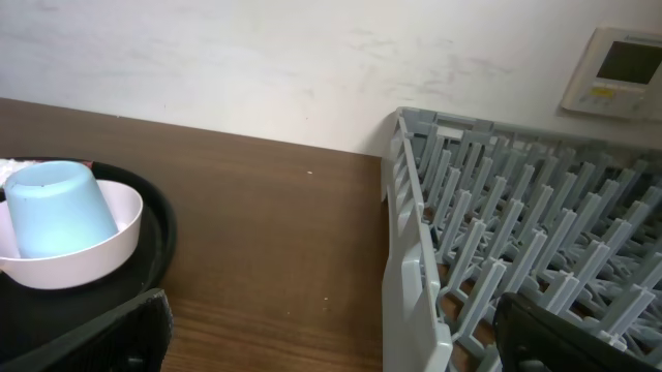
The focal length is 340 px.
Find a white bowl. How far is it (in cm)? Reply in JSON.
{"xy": [67, 270], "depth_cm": 26.2}
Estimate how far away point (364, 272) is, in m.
0.357
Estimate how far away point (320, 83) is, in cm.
56.9
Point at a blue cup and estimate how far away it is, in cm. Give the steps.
Location: (63, 222)
Edge pixels: (49, 162), (71, 252)
Apparent span = √((71 − 49)² + (252 − 162)²) = 93 px
True span ≈ 7.6 cm
Depth = focal length × true span ÷ apparent span = 340 × 7.6 ÷ 93 = 27.8 cm
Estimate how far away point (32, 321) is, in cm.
25.9
